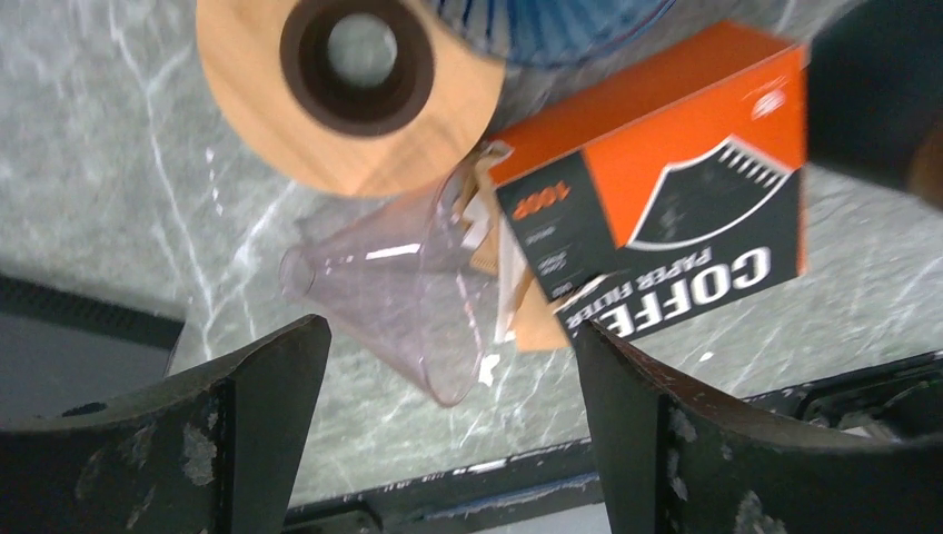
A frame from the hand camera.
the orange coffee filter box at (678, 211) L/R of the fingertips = right
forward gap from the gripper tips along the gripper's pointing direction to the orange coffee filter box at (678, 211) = 3.1 inches
